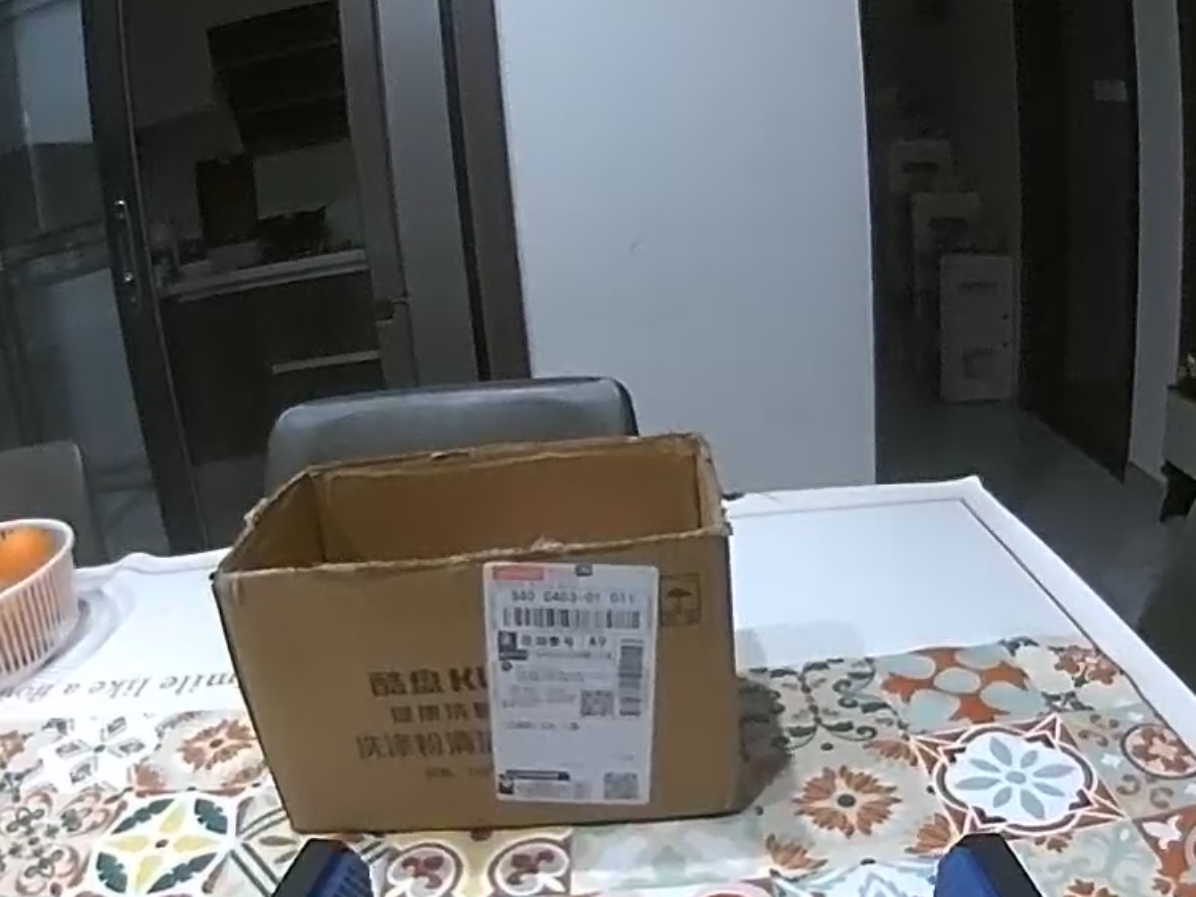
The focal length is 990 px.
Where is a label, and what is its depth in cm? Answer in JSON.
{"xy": [569, 630], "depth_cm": 41.8}
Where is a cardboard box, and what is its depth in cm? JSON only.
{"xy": [480, 636], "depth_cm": 42.0}
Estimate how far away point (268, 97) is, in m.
3.223
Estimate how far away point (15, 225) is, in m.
1.550
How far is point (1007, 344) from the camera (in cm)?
350.7
